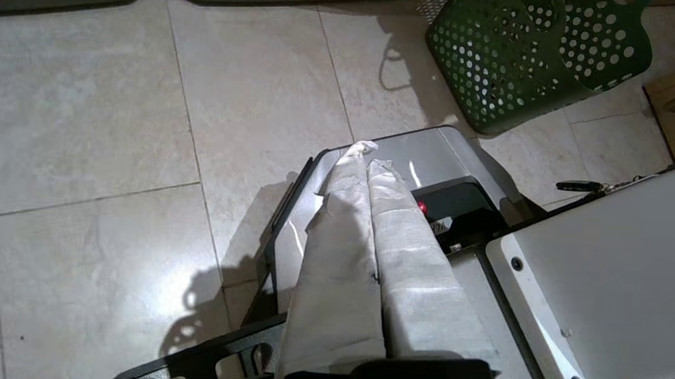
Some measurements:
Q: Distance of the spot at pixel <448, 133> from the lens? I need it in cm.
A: 66.3 cm
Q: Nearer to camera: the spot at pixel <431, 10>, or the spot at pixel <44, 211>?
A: the spot at pixel <44, 211>
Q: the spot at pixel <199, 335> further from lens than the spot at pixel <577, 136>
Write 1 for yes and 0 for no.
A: 0
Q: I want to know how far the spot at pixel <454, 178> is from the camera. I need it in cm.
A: 64.6 cm
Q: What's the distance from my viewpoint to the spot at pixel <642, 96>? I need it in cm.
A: 127.7 cm
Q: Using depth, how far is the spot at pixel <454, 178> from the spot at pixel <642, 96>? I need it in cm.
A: 105.1 cm
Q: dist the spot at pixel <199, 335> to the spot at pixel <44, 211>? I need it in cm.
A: 34.2 cm
